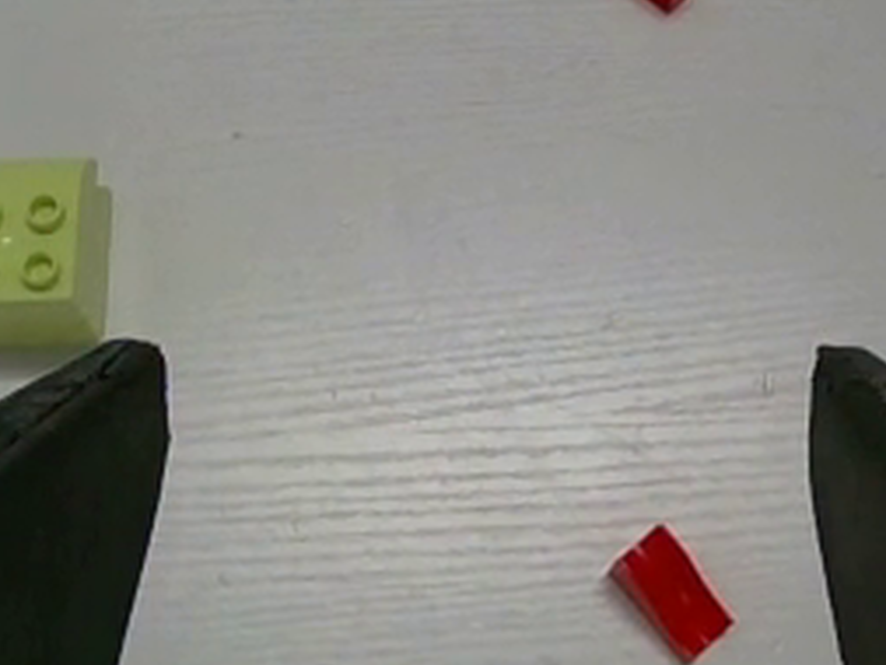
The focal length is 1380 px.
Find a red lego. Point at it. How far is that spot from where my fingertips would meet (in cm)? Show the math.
Where the fingertips would meet: pixel (481, 375), depth: about 14.9 cm
Red lego: pixel (670, 593), depth: about 35.8 cm
Ahead = object depth - fingertip depth = 35.8 - 14.9 = 20.9 cm
Right of the fingertips: about 4.2 cm
Down from the fingertips: about 8.1 cm
Distance = sqrt(ahead^2 + right^2 + down^2) = sqrt(20.9^2 + 4.2^2 + 8.1^2) = 22.8 cm
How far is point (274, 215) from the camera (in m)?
0.405
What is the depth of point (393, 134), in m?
0.418
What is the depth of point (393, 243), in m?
0.404
